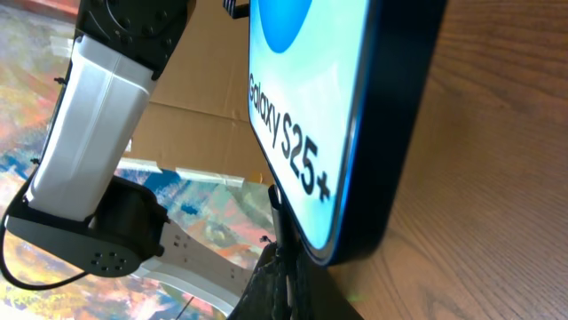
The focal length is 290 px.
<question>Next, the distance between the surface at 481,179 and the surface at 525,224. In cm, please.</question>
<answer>Around 5.8 centimeters.</answer>
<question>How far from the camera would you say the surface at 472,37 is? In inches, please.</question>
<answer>It's roughly 13.0 inches from the lens.</answer>
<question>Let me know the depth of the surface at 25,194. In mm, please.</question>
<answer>The depth is 249 millimeters.</answer>
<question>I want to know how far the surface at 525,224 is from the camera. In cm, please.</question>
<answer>I'd estimate 24.6 centimeters.</answer>
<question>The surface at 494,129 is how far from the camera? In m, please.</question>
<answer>0.286 meters.</answer>
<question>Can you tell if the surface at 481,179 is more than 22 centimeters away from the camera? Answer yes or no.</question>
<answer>yes</answer>
